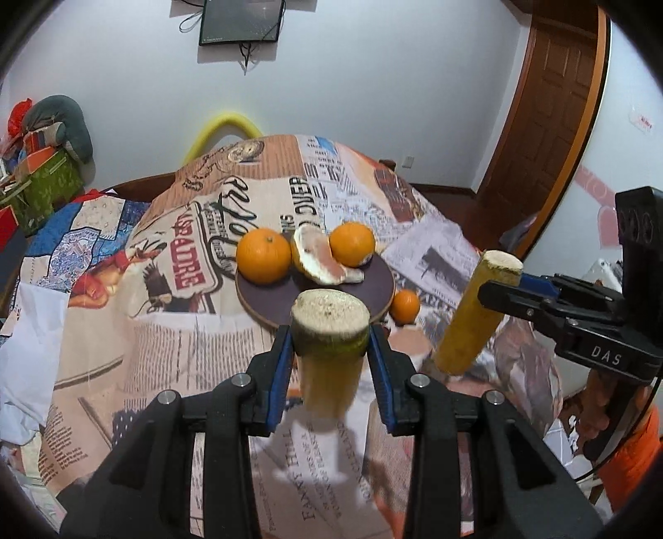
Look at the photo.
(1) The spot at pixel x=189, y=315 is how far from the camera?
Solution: 9.4 inches
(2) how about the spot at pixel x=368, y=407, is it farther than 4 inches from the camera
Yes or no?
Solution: yes
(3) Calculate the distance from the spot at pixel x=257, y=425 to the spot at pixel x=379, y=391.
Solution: 1.7 inches
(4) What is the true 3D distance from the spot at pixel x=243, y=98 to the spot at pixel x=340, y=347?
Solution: 56.9 inches
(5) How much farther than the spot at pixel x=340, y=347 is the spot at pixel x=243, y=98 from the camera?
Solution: 38.9 inches
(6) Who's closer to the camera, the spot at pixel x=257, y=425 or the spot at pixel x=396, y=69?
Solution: the spot at pixel x=257, y=425
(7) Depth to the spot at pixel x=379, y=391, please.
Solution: 3.2 inches
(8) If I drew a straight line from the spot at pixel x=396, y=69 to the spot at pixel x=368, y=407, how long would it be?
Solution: 67.0 inches
